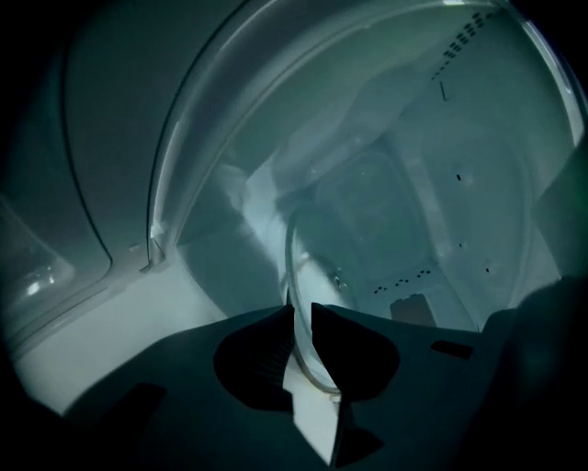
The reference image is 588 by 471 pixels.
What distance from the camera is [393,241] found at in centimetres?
24.4

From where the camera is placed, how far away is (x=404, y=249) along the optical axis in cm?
23.9

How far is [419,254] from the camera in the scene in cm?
22.9

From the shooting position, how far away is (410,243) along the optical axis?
23.3cm
